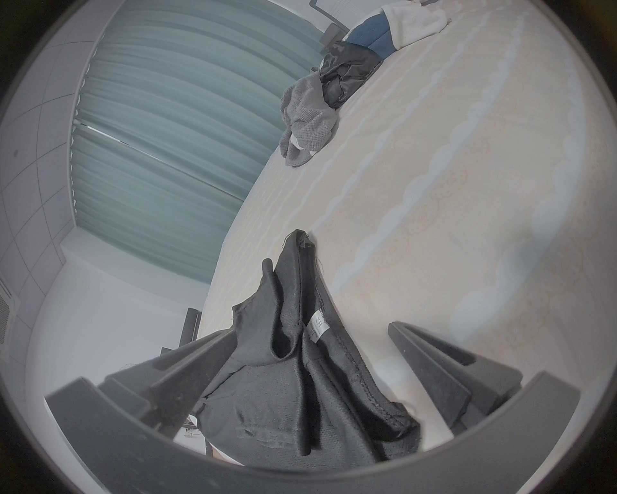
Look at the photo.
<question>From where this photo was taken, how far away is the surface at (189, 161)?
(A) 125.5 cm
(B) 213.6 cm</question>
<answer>A</answer>
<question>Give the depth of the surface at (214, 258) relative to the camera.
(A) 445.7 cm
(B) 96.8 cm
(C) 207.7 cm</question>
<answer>C</answer>
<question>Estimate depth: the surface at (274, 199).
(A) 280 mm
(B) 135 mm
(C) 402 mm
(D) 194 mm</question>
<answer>C</answer>
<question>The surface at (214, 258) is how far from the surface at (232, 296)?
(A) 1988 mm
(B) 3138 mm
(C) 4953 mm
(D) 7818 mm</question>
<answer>A</answer>
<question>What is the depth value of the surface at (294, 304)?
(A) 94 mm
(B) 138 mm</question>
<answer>B</answer>
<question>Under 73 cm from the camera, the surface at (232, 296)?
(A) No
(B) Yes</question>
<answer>B</answer>
